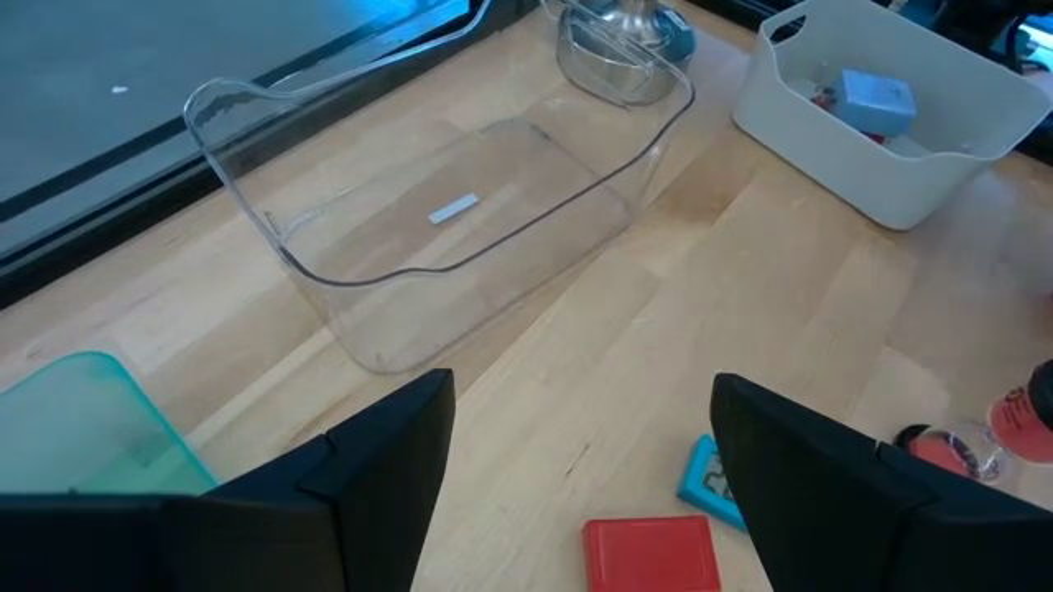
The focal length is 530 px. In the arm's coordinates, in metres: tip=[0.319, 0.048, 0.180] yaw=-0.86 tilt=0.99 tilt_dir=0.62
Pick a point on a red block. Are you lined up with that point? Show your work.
Red block: at (649, 553)
Going straight down, the gripper lands at: (502, 566)
Error right in the image ≈ 0.069 m
Error up in the image ≈ 0.004 m
Image right, in the arm's axes = (cos(yaw), sin(yaw)) = (cos(-0.86), sin(-0.86)) = (0.652, -0.758)
Image up, in the arm's axes = (-sin(yaw), cos(yaw)) = (0.758, 0.652)
Move = error right · image right + error up · image up = 0.069 · (0.652, -0.758) + 0.004 · (0.758, 0.652) = (0.048, -0.050) m
Goal = tip + move = (0.319, 0.048) + (0.048, -0.050) = (0.367, -0.002) m
Distance to move = √(0.048² + (-0.050)²) = 0.069 m
Lined up (within 0.02 m)? 0.069 ≥ 0.02, so no
